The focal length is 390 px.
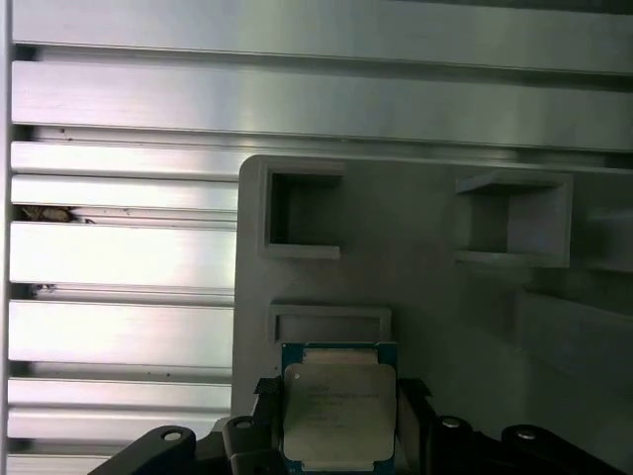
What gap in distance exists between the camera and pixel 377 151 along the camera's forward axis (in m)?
0.201

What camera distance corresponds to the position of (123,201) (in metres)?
0.197

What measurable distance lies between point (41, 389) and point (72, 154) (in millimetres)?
121

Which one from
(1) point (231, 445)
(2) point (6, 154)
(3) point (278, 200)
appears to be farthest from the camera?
(2) point (6, 154)

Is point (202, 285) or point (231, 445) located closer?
point (231, 445)

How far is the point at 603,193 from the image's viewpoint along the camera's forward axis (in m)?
0.197

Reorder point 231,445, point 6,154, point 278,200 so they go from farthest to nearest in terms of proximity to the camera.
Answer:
point 6,154, point 278,200, point 231,445

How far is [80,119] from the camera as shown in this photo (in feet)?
0.638

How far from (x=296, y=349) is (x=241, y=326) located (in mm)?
58

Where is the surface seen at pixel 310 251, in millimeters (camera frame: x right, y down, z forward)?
(-2, 4, 156)

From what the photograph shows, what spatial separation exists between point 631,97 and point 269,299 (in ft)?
0.703

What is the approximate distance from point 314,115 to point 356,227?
61 mm

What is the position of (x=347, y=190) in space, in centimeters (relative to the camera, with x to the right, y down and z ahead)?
(1.5, -2.6, 19.3)

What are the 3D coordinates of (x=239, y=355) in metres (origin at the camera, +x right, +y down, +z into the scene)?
(-0.038, 0.056, 0.193)

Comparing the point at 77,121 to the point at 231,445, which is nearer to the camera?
the point at 231,445

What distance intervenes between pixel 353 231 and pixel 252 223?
50mm

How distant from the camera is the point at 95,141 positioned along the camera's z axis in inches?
7.73

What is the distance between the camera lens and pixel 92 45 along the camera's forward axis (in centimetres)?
19.4

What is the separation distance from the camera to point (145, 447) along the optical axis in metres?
0.096

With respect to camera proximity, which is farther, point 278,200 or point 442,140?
point 442,140

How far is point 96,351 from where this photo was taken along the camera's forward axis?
0.198 metres

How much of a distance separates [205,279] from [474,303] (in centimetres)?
13.7

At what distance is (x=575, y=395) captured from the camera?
7.86 inches
